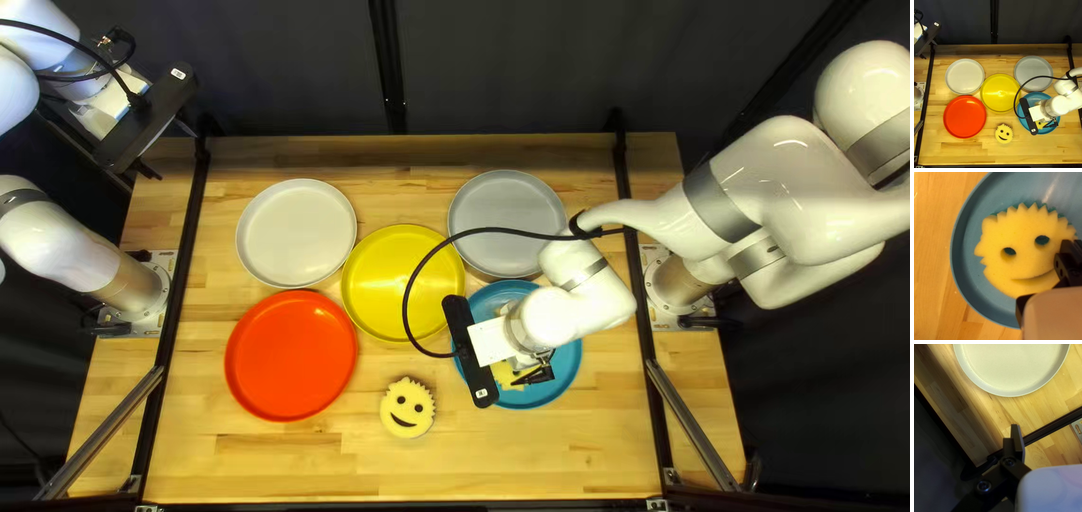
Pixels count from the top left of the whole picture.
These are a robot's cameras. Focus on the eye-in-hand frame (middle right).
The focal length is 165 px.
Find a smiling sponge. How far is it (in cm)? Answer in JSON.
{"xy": [1021, 237], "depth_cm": 15.3}
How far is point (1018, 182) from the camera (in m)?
0.174
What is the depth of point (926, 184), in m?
0.169
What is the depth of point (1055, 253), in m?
0.158
